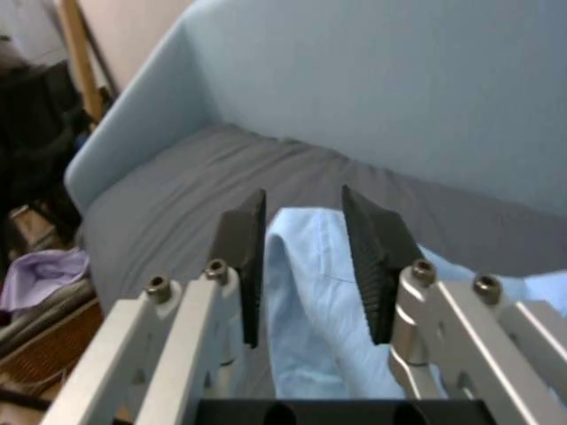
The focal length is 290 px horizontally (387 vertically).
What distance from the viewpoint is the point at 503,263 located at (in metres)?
0.431

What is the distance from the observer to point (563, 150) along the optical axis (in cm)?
42.2
